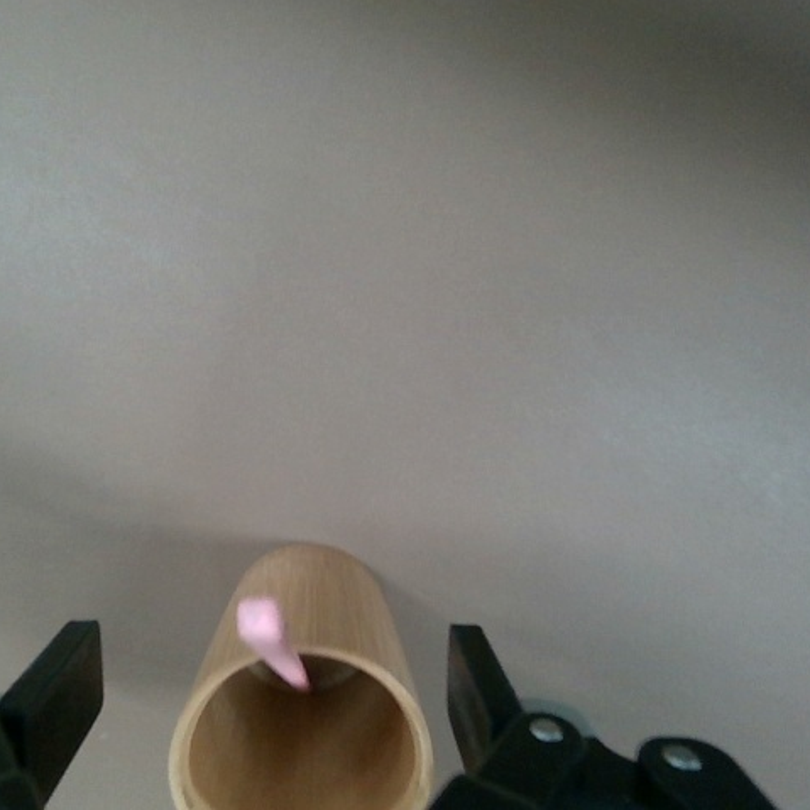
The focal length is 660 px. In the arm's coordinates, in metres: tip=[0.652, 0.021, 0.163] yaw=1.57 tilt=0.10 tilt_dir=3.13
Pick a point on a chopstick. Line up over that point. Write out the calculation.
Chopstick: at (271, 641)
Spot straight below the gripper: (299, 522)
Offset right in the picture ~ -0.006 m
Offset up in the picture ~ -0.016 m
Picture right, in the arm's axes = (cos(yaw), sin(yaw)) = (cos(1.57), sin(1.57)) = (0.001, 1.000)
Picture up, in the arm's axes = (-sin(yaw), cos(yaw)) = (-1.000, 0.001)
Move = offset right * picture right + offset up * picture up = -0.006 * (0.001, 1.000) + (-0.016) * (-1.000, 0.001) = (0.016, -0.006) m
New position = tip + move = (0.652, 0.021) + (0.016, -0.006) = (0.668, 0.015) m
Distance to move = sqrt(0.016**2 + (-0.006)**2) = 0.017 m
Already lined up (within 0.02 m)? 0.017 < 0.02, so yes
